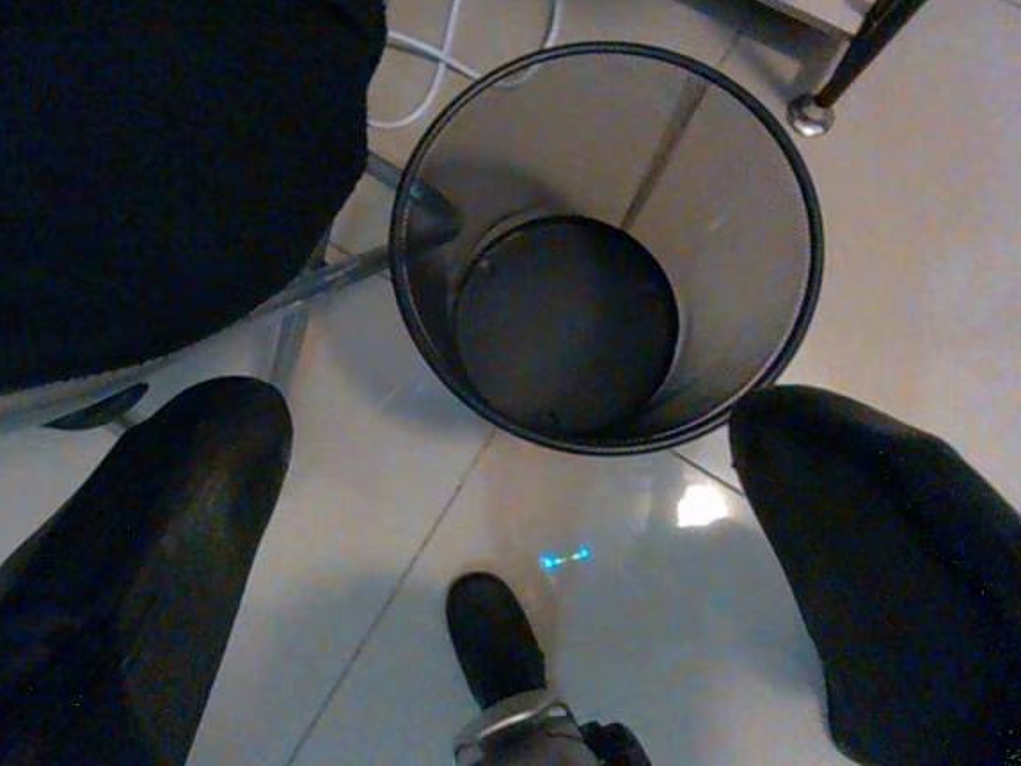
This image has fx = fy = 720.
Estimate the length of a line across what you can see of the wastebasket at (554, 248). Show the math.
Physical size ≈ 25.5 cm
Opposite edges: (391, 248), (821, 248)
Size in the image = 821 - 391 = 430 px
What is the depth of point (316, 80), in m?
0.209
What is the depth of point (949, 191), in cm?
69.5
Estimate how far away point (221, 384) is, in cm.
9.2
